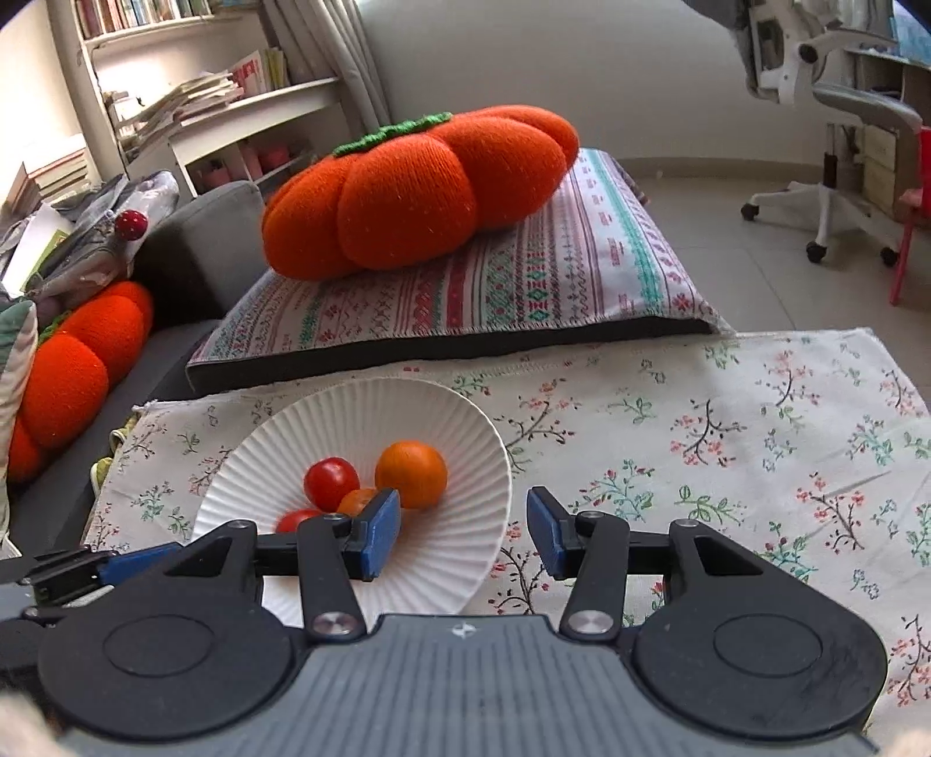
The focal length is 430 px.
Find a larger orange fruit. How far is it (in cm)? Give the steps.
Location: (412, 469)
Opposite edges: (379, 459), (444, 490)
Apparent size = sqrt((444 - 379)**2 + (490 - 459)**2) = 72 px
Actual size ~ 4.1 cm
Depth = focal length * actual size / apparent size = 430 * 4.1 / 72 = 24.5 cm
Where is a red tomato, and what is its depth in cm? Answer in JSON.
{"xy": [331, 479], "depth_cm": 26.6}
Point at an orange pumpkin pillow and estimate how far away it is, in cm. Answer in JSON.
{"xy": [395, 198], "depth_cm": 31.9}
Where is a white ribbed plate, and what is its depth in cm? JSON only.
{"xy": [444, 553], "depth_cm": 22.0}
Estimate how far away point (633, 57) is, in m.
1.266
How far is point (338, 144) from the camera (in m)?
1.677
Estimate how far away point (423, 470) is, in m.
0.242
